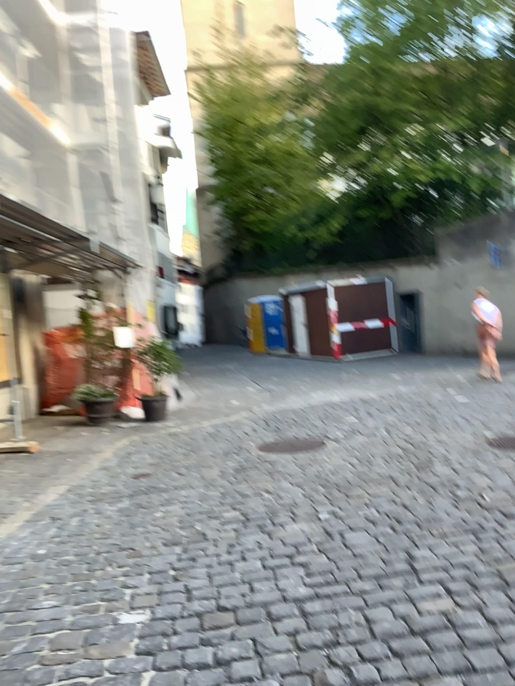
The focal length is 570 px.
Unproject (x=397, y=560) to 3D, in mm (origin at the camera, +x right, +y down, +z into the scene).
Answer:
(725, 1159, 2961)

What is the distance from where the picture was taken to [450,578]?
106 inches

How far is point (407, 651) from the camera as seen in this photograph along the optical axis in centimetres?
219

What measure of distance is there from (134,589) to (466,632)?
158 cm

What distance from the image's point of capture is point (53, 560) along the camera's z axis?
3.37 meters

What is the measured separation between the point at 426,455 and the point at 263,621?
2.71m

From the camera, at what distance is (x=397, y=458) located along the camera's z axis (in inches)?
190

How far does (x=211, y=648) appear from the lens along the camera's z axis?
2.34 m

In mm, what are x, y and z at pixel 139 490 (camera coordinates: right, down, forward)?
(-928, 1231, 4559)

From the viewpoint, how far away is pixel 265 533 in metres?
3.48

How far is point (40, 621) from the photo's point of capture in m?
2.67

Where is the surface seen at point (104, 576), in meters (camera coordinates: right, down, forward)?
(-0.81, 1.29, 3.08)

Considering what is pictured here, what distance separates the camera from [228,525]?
3660 millimetres

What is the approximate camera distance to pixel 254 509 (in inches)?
154
